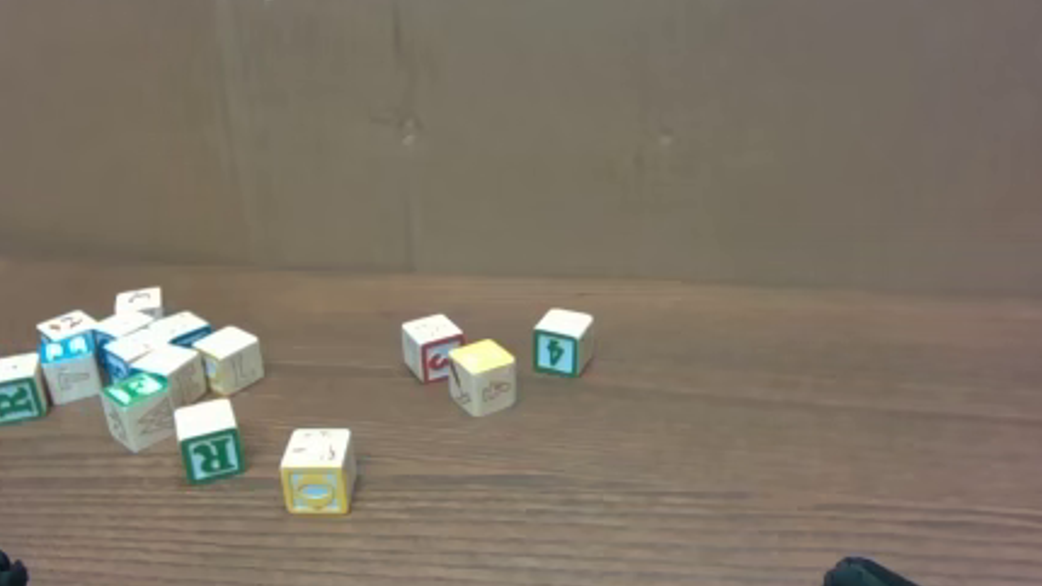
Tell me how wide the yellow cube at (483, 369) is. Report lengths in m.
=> approx. 0.038 meters
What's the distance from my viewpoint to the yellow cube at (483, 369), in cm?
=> approx. 44.2 centimeters
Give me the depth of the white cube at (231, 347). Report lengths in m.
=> approx. 0.484 meters
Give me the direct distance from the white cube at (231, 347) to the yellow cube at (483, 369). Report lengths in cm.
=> approx. 15.9 centimeters
